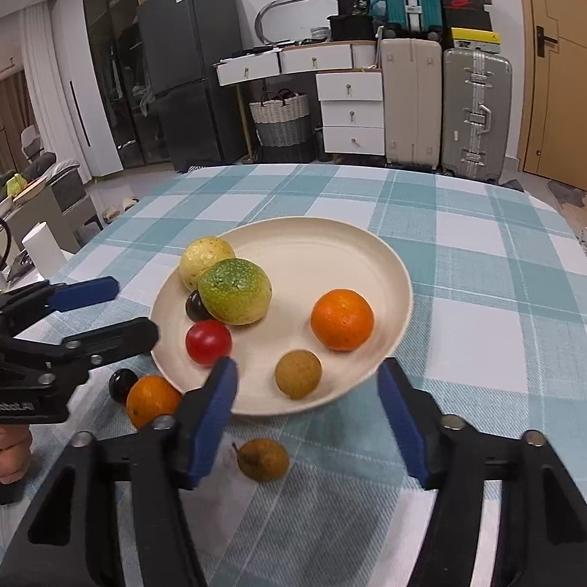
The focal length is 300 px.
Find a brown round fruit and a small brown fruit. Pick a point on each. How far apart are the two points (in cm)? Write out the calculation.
Brown round fruit: pixel (297, 374), depth ~ 16.0 cm
Small brown fruit: pixel (263, 460), depth ~ 12.9 cm
Difference across the image ~ 4.1 cm
Depth difference = 16.0 - 12.9 = 3.1 cm
Straight-line distance = sqrt(difference across the image**2 + depth difference**2) = sqrt(4.1**2 + 3.1**2) = 5.1 cm
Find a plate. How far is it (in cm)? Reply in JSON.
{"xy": [342, 238], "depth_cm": 26.5}
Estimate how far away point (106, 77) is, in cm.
157.2
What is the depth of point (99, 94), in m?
1.72
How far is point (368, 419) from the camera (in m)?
0.16
